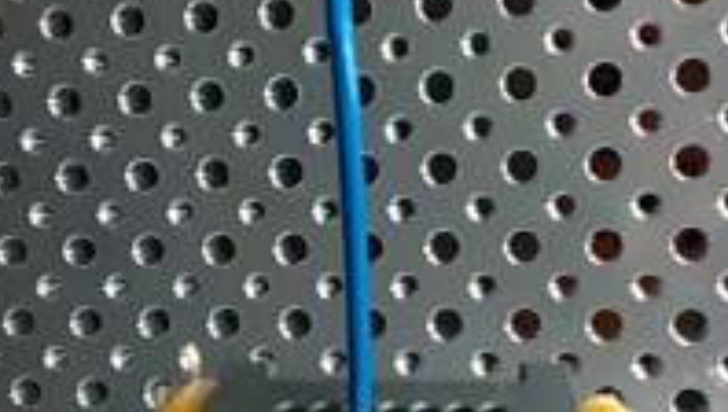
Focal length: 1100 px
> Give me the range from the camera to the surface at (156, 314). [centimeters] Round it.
30 cm
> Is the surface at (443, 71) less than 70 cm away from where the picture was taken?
yep
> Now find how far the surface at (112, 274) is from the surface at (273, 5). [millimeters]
85 mm
